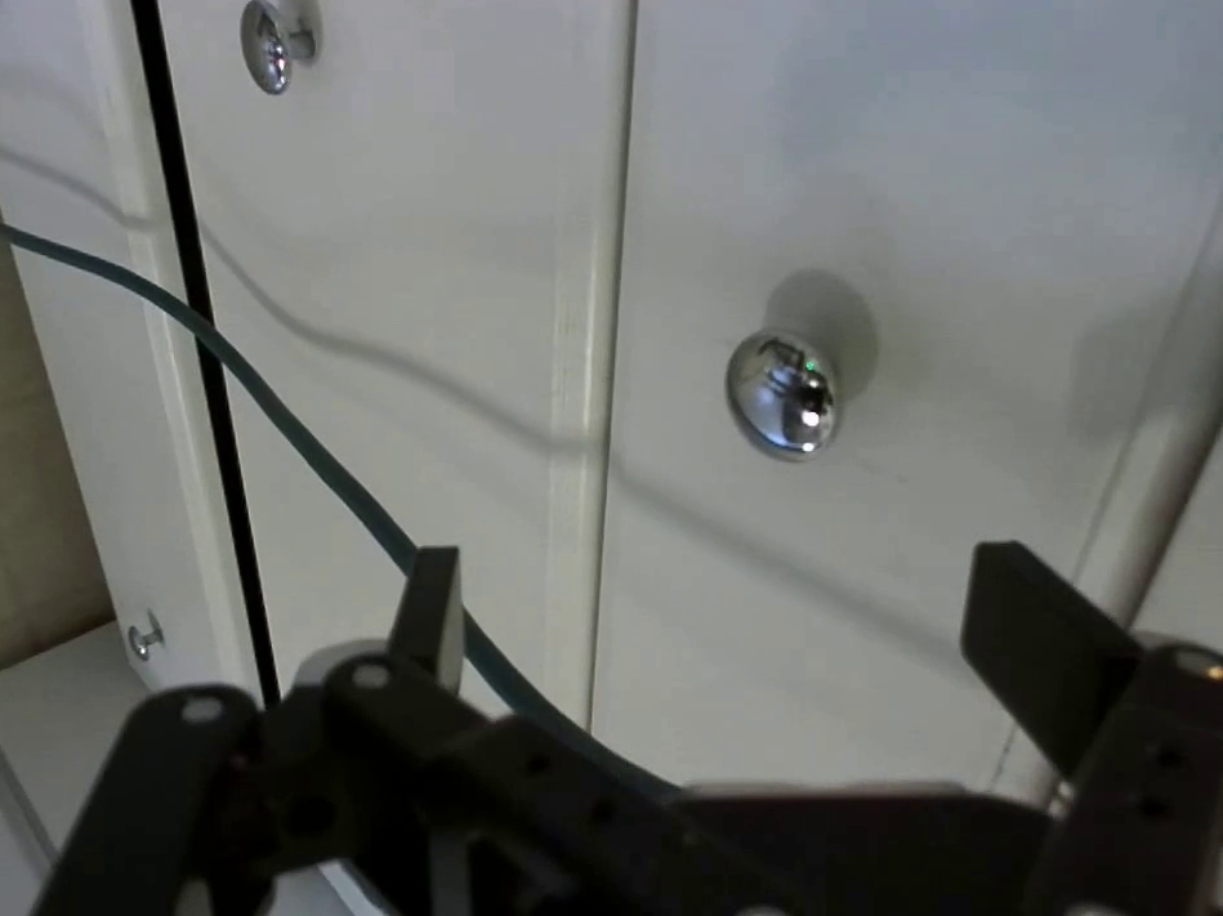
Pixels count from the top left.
The width across the round knob at [782, 396] works out to 0.03 m.
The round knob at [782, 396] has a depth from the camera of 0.22 m.
